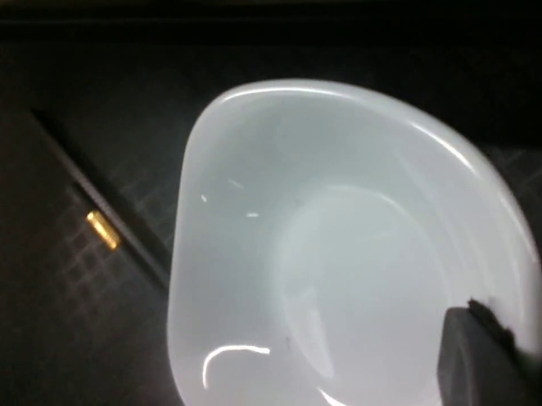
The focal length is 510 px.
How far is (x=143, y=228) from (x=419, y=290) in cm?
12.3

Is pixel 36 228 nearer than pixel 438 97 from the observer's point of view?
No

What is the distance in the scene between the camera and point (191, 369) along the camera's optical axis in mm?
171

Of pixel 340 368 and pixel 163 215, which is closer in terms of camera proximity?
pixel 340 368

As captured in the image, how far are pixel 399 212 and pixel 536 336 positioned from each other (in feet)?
0.203

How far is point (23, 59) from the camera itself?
25.6 centimetres

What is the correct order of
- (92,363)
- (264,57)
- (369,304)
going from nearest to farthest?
1. (369,304)
2. (264,57)
3. (92,363)

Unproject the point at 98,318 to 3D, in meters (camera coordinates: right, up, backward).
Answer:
(-0.077, -0.052, -0.235)

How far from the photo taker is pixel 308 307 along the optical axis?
17.2cm

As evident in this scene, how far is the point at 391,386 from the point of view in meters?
0.154

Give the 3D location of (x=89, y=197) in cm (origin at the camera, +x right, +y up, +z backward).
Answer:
(-8.2, 0.2, -23.7)

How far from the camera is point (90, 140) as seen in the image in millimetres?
236

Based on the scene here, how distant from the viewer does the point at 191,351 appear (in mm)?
173

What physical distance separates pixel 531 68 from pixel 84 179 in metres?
0.186

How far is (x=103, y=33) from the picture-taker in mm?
231

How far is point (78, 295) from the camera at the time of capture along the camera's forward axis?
24.0 cm

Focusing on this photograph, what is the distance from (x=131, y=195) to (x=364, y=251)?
0.369 feet

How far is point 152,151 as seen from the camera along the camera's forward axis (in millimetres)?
221

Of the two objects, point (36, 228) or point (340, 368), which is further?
point (36, 228)

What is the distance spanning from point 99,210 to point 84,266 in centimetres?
2.7

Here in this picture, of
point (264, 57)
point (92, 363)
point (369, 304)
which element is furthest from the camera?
point (92, 363)

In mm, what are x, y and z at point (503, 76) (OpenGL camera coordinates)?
(74, 40, -159)

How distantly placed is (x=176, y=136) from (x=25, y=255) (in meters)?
0.103
